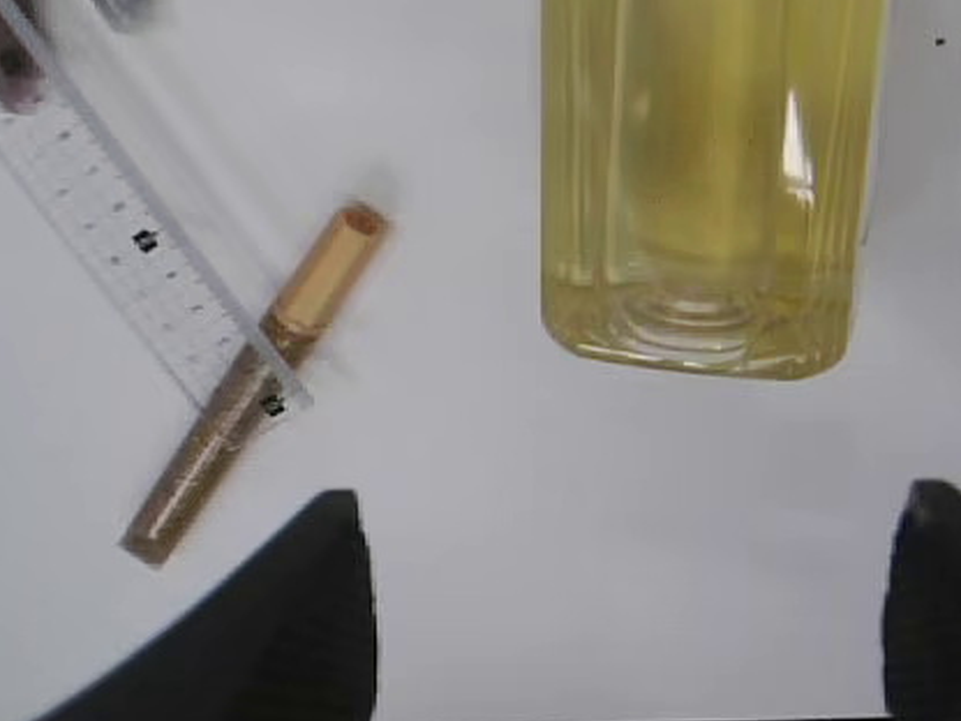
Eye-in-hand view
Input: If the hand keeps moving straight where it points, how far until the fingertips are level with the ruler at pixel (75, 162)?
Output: Roughly 159 mm ahead of the tips.
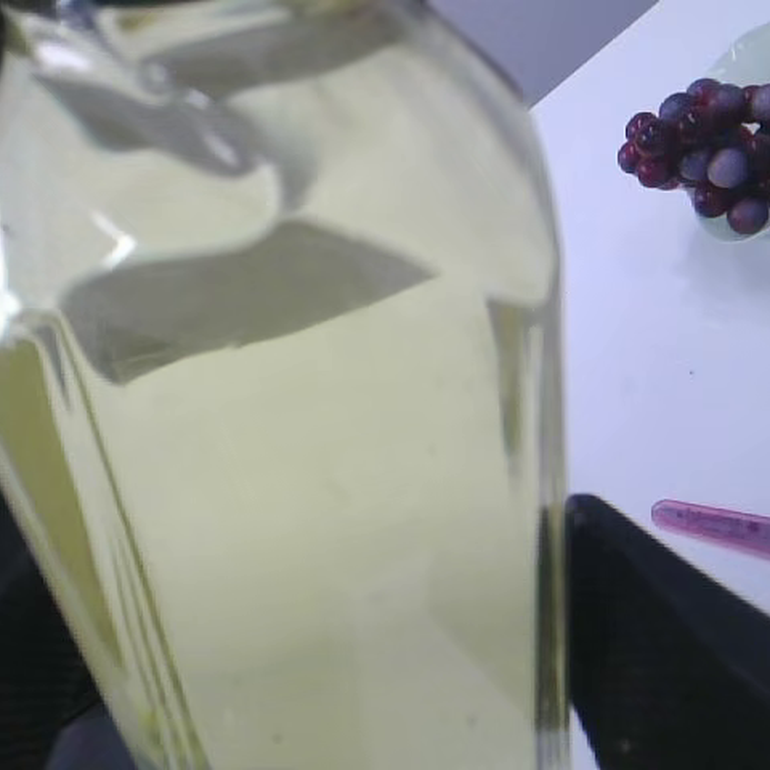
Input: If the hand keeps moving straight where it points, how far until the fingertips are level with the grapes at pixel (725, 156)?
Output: Roughly 276 mm ahead of the tips.
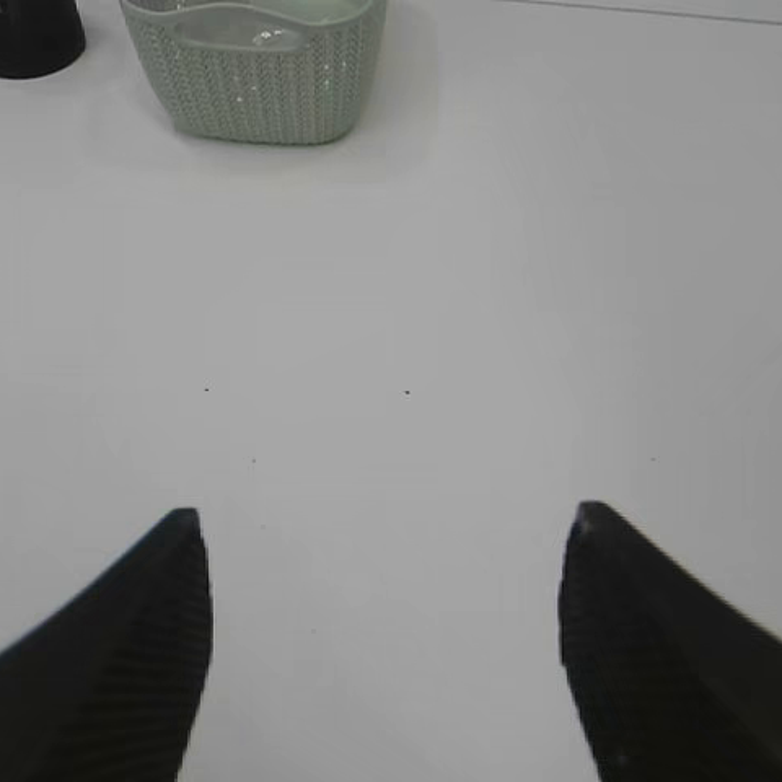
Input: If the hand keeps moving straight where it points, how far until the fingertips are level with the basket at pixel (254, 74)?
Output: Roughly 393 mm ahead of the tips.
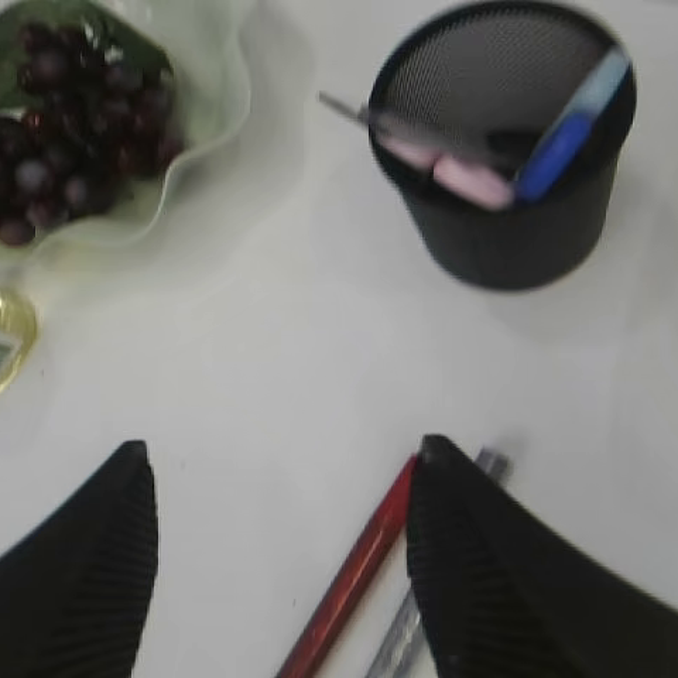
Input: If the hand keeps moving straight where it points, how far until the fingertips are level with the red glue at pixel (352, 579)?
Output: Roughly 113 mm ahead of the tips.
